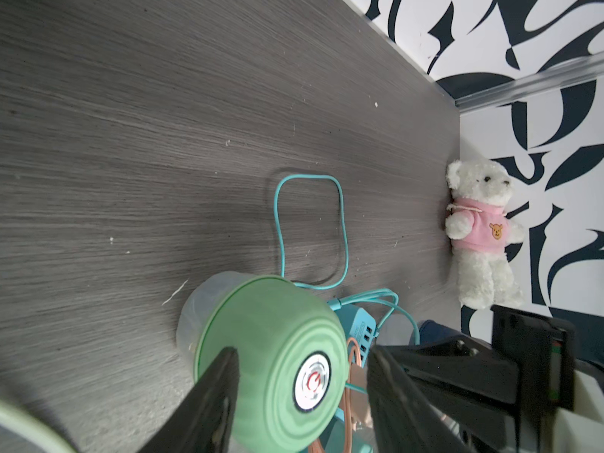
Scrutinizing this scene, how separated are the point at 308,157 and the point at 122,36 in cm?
18.5

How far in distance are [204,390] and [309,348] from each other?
6.9cm

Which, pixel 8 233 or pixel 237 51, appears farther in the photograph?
pixel 237 51

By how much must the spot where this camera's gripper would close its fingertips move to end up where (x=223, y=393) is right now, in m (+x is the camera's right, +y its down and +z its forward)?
(-0.024, 0.003, -0.014)

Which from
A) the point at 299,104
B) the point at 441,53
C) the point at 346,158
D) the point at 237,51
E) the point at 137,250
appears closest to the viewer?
the point at 137,250

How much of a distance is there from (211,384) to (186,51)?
8.69 inches

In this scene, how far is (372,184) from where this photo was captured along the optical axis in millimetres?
382

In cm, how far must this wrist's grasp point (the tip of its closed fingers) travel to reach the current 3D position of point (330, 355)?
5.4

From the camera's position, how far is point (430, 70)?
55.9 cm

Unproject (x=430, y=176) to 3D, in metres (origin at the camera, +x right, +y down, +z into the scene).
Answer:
(0.270, -0.099, 0.533)

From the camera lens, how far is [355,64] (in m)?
0.351

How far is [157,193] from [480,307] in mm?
594

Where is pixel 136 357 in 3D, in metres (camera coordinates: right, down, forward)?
(-0.114, 0.084, 0.175)

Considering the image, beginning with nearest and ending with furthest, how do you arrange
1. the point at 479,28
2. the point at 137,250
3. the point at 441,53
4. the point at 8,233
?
the point at 8,233 < the point at 137,250 < the point at 479,28 < the point at 441,53

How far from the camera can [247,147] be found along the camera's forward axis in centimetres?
23.4

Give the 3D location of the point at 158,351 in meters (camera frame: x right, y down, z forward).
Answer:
(-0.104, 0.084, 0.185)

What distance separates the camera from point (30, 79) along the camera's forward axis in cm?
13.8

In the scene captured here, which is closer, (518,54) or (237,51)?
(237,51)

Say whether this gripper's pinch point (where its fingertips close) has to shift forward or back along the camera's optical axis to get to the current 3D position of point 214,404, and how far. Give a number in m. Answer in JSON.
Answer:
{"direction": "back", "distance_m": 0.022}

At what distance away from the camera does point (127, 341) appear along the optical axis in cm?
17.2

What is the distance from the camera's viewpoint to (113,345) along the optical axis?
0.166 meters

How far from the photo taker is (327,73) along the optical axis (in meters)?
0.312

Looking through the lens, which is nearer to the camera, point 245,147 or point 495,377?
point 495,377

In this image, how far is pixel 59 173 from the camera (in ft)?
0.482

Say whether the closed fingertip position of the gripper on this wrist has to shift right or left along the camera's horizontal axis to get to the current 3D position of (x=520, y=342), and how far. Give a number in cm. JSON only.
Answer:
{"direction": "right", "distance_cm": 12.9}

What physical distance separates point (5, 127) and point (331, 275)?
289 mm

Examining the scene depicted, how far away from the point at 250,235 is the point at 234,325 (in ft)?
0.370
